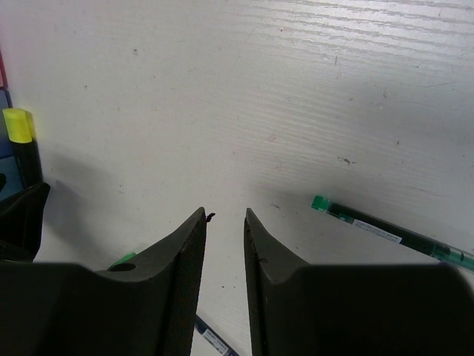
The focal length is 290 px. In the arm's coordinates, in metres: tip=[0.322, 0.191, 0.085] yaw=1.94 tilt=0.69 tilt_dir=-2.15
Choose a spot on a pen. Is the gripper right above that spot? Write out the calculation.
Pen: at (392, 233)
Spot straight below the gripper: (272, 174)
Gap right in the picture ~ 0.083 m
Gap up in the picture ~ -0.026 m
Picture right, in the arm's axes = (cos(yaw), sin(yaw)) = (cos(1.94), sin(1.94)) = (-0.361, 0.933)
Picture up, in the arm's axes = (-sin(yaw), cos(yaw)) = (-0.933, -0.361)
Move = gap right * picture right + gap up * picture up = 0.083 * (-0.361, 0.933) + (-0.026) * (-0.933, -0.361) = (-0.006, 0.087) m
New position = tip + move = (0.322, 0.191) + (-0.006, 0.087) = (0.316, 0.278) m
Length of the move = sqrt((-0.006)**2 + 0.087**2) = 0.087 m
Lined up (within 0.02 m)? 0.087 >= 0.02, so no
